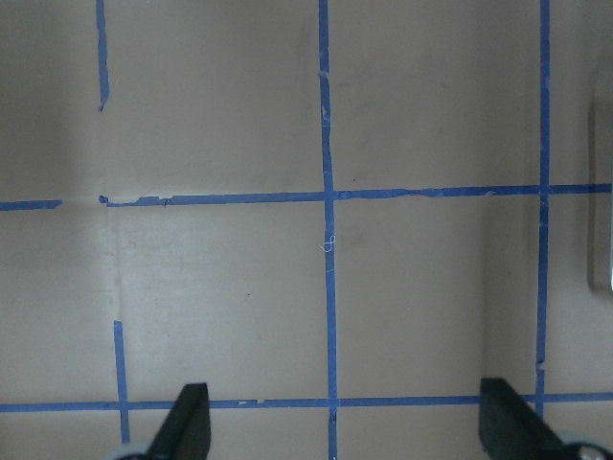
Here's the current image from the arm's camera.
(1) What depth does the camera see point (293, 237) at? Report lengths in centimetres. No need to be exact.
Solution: 50
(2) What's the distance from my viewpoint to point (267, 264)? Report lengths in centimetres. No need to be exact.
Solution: 51
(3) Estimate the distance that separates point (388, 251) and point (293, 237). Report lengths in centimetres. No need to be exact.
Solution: 11
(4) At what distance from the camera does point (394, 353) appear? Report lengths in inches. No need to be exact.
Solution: 20
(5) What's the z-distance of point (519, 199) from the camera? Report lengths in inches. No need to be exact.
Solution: 19
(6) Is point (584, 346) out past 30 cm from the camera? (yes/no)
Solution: yes
